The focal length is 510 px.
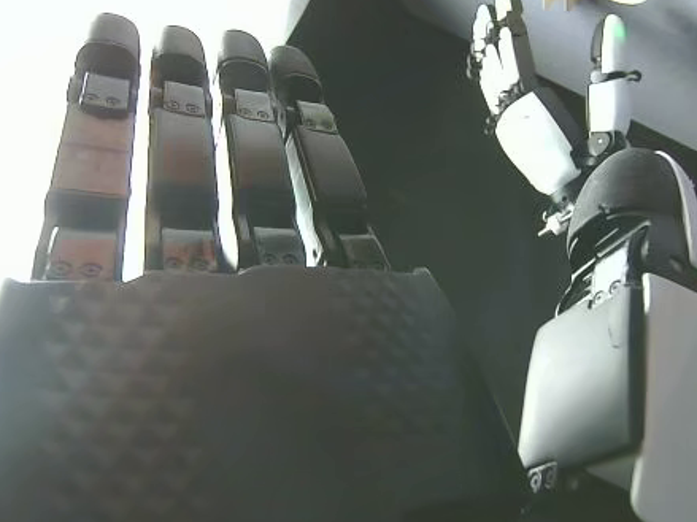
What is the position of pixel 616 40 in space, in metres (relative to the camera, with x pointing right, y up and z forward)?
(0.230, 0.189, 0.415)

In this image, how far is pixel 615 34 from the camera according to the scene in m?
0.415

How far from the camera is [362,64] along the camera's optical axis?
2.448 ft

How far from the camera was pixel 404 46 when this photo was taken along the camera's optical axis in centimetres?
75.4

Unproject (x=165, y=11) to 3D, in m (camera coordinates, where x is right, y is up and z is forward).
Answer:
(-0.185, 0.253, 0.500)

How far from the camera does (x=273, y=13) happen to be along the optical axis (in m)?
0.595

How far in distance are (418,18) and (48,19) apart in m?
0.548

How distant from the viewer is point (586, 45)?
558 millimetres

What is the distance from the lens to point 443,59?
75.1cm

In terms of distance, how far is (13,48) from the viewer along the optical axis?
416 millimetres

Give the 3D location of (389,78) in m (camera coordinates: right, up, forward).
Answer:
(0.062, 0.274, 0.748)

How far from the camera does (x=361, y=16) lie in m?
0.725

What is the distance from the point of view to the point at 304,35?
2.141 ft
